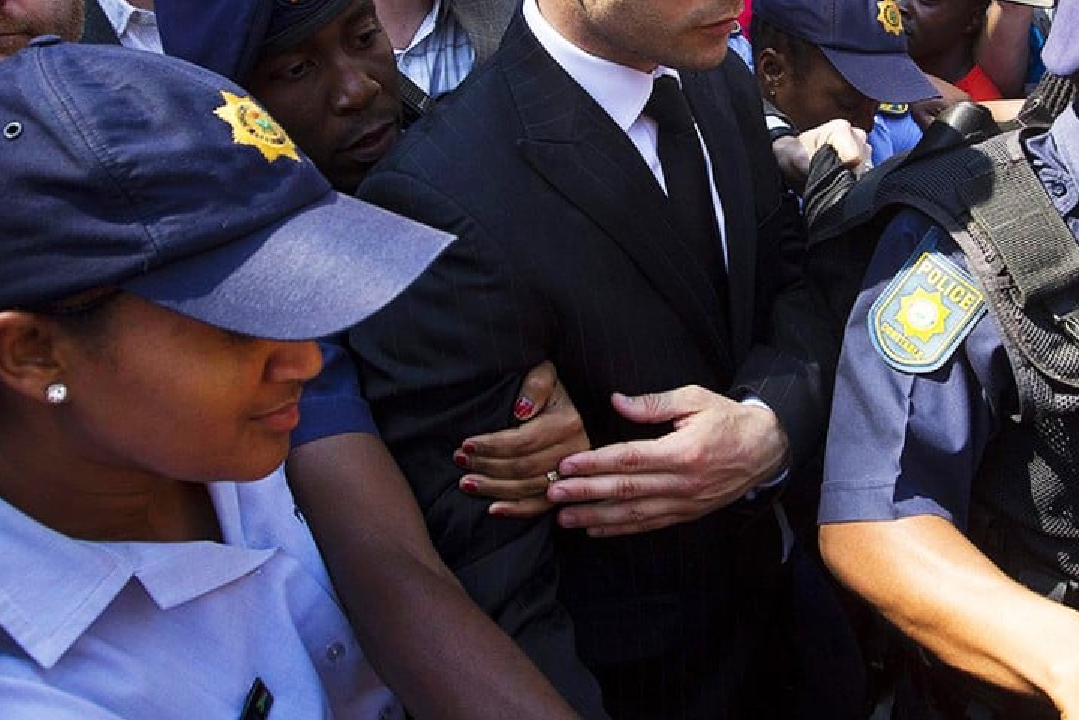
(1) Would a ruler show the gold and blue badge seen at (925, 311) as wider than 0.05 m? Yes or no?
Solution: yes
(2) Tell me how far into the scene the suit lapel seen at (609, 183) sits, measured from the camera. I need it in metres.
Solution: 1.42 m
